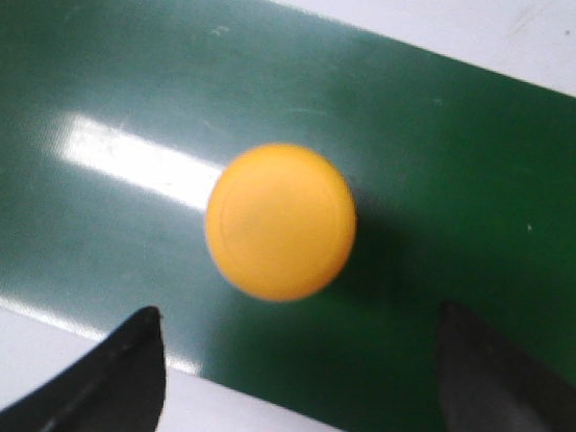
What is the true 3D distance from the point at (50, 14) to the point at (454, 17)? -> 7.6 inches.
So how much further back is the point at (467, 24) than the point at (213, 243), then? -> 5.4 inches.
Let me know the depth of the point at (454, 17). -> 10.5 inches.
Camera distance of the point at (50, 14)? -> 8.0 inches.
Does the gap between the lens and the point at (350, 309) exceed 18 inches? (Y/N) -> N.
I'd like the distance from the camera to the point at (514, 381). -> 3.2 inches.
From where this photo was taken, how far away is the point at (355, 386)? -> 7.7 inches.
